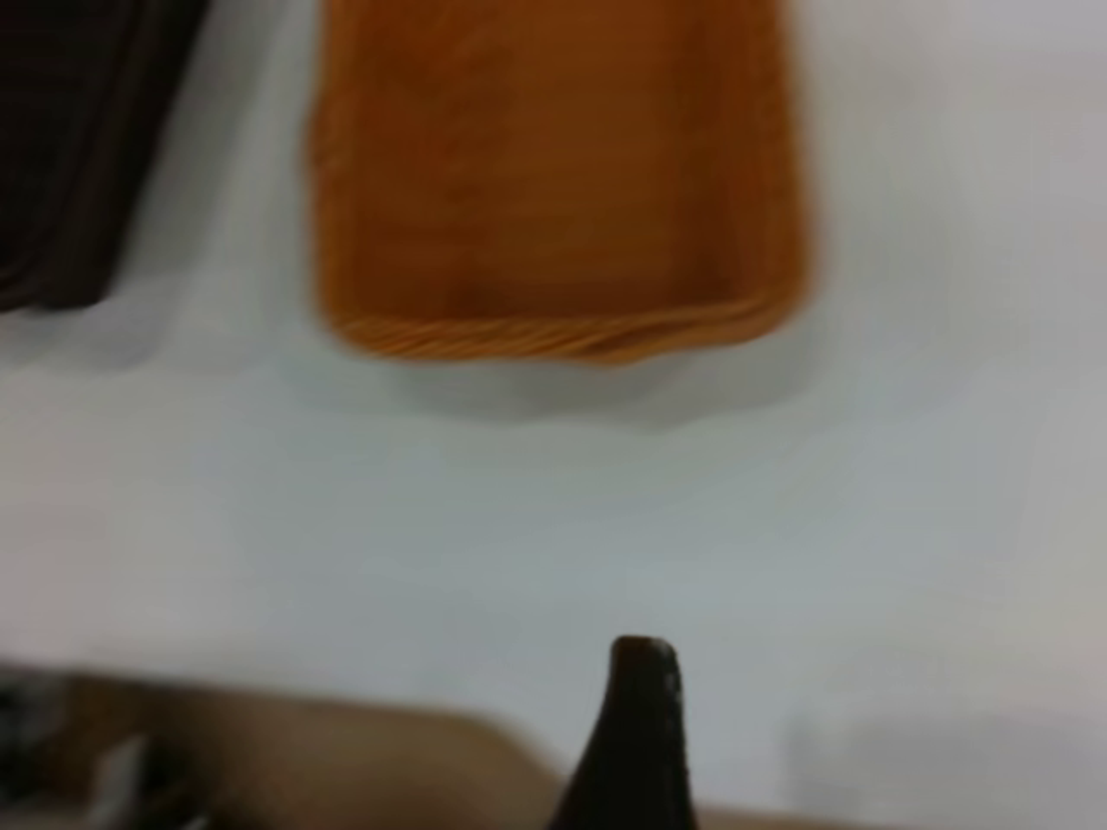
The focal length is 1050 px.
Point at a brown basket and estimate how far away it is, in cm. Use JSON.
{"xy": [554, 173], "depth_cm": 50.8}
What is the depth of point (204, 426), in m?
0.516
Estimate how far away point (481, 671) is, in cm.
45.6
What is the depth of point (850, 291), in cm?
46.3
